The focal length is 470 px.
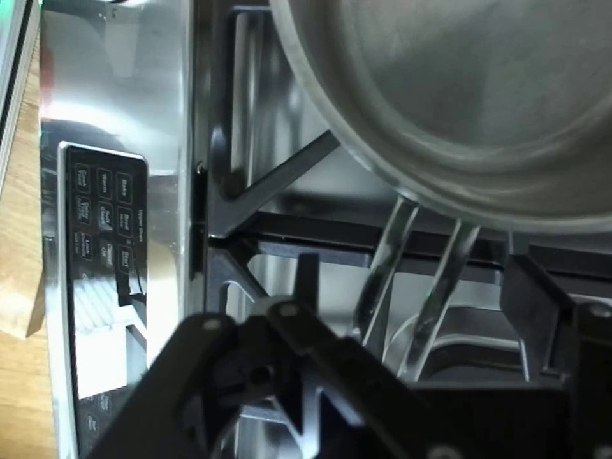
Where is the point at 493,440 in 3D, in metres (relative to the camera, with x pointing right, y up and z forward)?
(0.033, -0.037, 0.081)

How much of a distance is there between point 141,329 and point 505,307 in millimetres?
249

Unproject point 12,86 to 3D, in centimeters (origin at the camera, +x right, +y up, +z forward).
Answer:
(-30.1, 14.7, 49.3)

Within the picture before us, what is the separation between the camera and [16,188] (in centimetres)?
53.8

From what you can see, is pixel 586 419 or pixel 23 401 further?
pixel 23 401

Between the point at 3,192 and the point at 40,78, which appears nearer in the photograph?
the point at 40,78

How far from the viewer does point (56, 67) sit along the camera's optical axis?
298mm

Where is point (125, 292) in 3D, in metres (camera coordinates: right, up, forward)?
(-0.123, -0.043, 0.325)

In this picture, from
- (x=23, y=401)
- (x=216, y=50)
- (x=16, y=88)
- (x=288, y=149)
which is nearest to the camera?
(x=216, y=50)

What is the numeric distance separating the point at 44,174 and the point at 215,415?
0.29 meters

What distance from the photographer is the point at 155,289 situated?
0.30 meters

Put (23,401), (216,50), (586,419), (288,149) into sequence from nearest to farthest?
(586,419), (216,50), (288,149), (23,401)

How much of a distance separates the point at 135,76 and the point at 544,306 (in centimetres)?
24.7

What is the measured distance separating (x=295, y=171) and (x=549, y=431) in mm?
191

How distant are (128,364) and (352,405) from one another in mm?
299

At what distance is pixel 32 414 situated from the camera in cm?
158.3

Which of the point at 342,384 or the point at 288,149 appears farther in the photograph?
the point at 288,149

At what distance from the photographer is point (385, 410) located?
0.258 ft

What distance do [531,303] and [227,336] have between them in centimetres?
9.3

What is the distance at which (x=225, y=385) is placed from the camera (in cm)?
11.3

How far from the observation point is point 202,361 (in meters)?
0.10

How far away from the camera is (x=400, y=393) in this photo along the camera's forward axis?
0.275ft

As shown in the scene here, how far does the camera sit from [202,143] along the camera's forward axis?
0.892 feet
